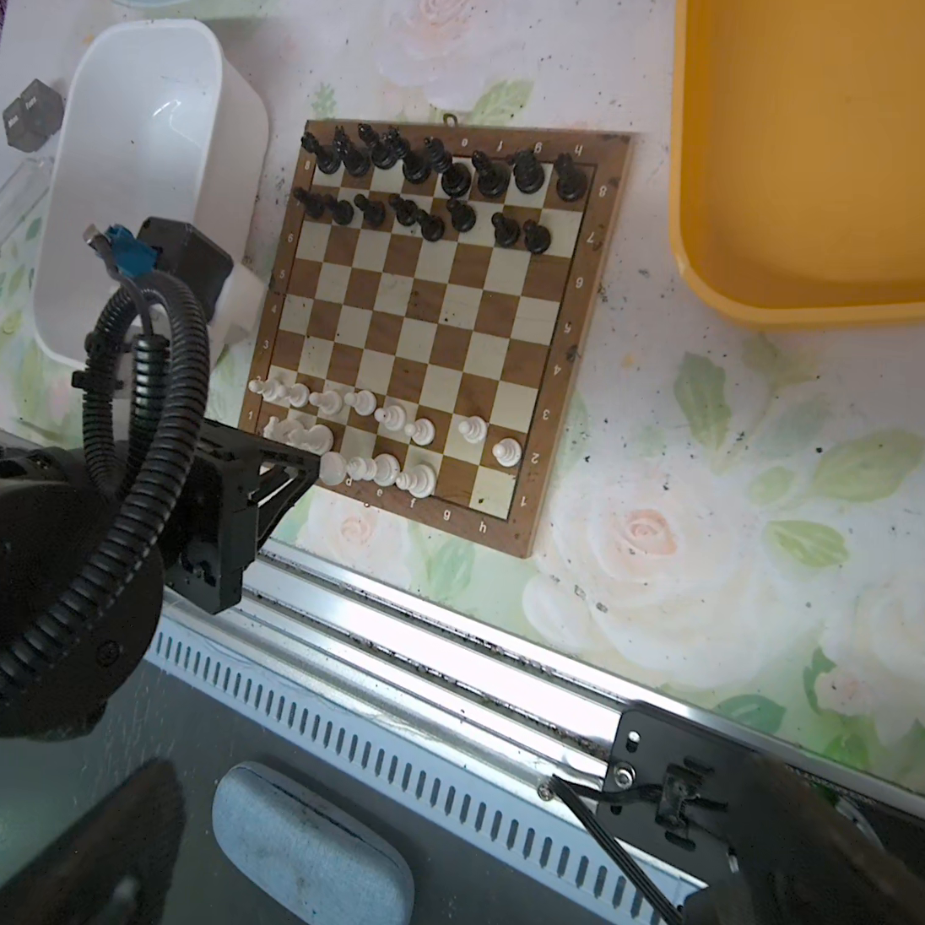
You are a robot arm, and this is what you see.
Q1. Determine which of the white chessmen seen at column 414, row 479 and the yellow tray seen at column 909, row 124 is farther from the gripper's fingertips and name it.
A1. yellow tray

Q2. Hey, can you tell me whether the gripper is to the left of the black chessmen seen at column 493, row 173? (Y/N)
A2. Y

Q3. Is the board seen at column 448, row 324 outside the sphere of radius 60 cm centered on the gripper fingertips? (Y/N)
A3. N

